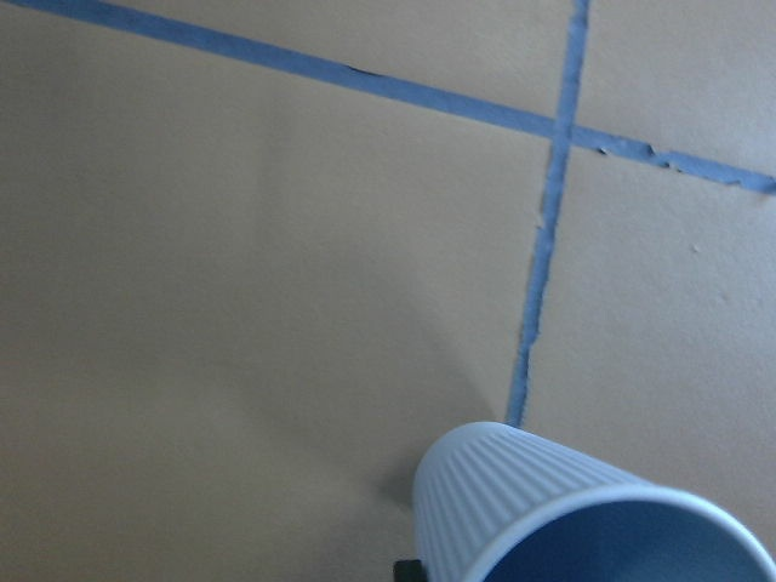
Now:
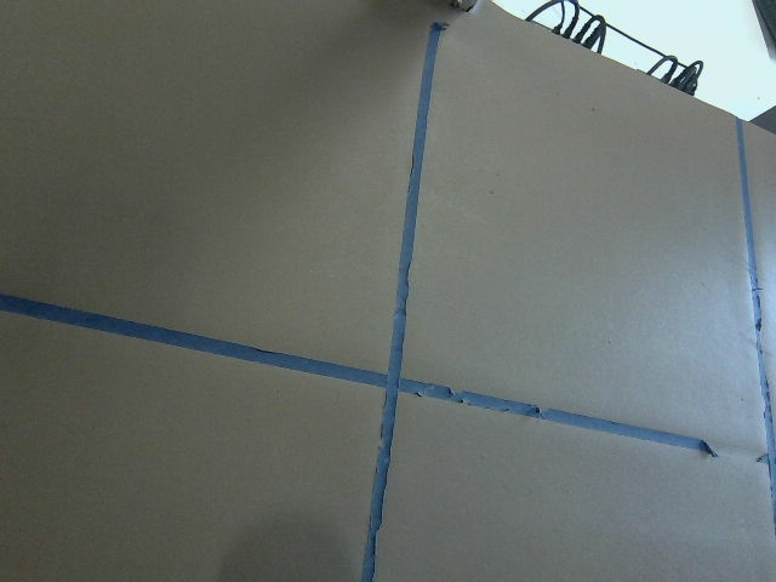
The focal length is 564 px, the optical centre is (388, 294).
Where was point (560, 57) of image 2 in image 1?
out of view
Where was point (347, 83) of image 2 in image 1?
out of view
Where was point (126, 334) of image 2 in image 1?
[150, 33]
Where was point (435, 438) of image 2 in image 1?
[623, 217]
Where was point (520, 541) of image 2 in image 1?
[740, 371]
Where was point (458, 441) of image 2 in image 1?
[658, 224]
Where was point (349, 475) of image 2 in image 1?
[493, 264]
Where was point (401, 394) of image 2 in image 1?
[575, 150]
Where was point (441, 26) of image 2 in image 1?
out of view
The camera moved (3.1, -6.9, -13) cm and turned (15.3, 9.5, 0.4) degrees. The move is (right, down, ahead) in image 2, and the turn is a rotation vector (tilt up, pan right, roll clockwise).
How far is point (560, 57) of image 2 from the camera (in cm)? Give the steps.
In image 1: out of view, so can't triangulate
Depth by eye ~ 58.7 cm
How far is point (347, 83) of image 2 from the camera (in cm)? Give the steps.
In image 1: out of view, so can't triangulate
Depth by eye ~ 47.8 cm
